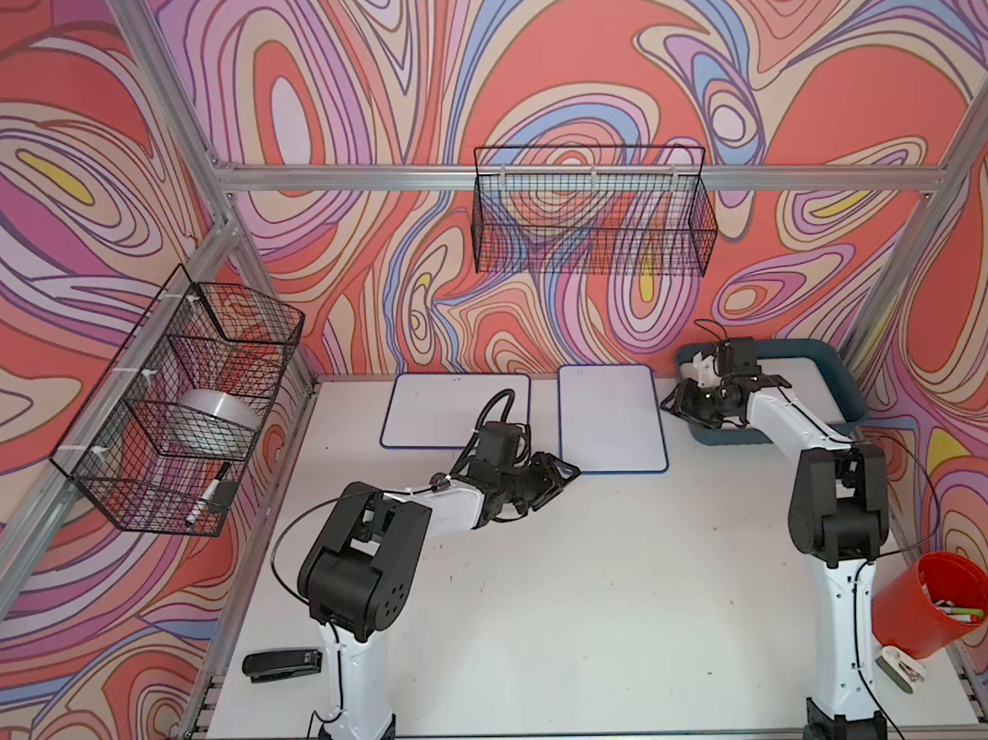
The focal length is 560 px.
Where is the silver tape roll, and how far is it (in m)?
(204, 424), 0.709 m
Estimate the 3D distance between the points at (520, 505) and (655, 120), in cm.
65.2
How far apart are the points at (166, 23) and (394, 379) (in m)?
0.67
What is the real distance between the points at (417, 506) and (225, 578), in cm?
61.7
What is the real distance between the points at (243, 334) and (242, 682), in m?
0.58
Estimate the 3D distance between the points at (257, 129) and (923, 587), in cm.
122.2
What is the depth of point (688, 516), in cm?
101.4
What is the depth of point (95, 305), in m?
0.69
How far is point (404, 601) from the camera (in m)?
0.56
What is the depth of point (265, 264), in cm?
103.5
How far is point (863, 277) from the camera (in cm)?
108.5
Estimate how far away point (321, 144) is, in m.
0.89
